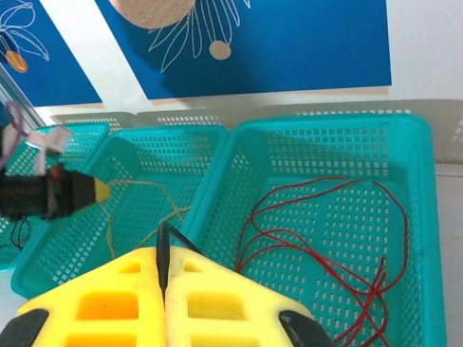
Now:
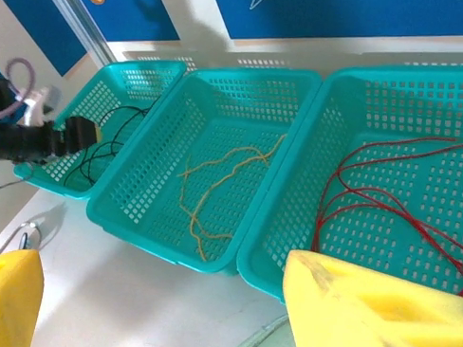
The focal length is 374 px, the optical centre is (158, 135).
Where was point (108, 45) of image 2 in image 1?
[35, 110]
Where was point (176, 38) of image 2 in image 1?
[99, 101]
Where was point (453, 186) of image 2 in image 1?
[347, 219]
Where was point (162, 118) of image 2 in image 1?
hidden
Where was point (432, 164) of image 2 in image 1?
[329, 201]
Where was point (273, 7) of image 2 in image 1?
[180, 70]
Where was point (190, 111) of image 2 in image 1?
[115, 170]
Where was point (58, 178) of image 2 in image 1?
out of view
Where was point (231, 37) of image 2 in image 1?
[148, 98]
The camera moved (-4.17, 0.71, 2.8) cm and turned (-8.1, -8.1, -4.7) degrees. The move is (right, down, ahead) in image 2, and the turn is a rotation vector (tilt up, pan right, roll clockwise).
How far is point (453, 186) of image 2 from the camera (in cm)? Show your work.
In image 1: (347, 219)
Lens distortion: too large to triangulate
Depth: about 46.0 cm
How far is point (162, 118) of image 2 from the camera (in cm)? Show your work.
In image 1: hidden, so can't triangulate
Depth: about 67.2 cm
